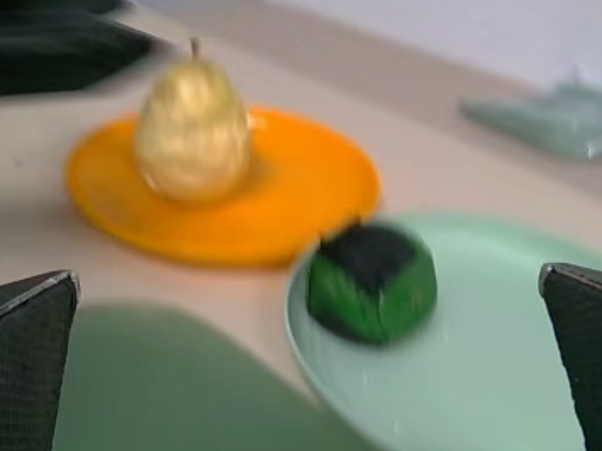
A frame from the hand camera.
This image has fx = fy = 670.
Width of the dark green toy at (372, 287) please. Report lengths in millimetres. approximately 63 mm
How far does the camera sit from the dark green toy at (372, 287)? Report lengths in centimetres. approximately 29.3 cm
